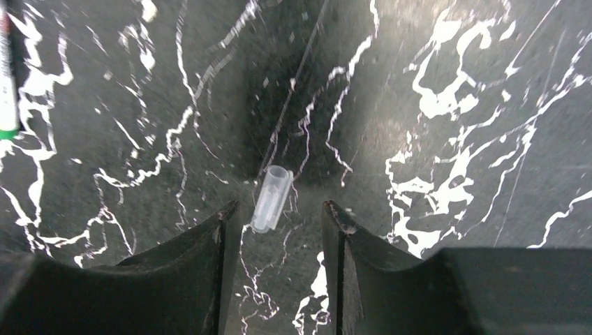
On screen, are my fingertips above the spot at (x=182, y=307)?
Yes.
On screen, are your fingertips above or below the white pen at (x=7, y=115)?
Below.
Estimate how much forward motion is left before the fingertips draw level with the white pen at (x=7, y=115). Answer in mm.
About 45 mm.
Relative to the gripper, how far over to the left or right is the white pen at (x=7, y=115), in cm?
14.6 cm left.
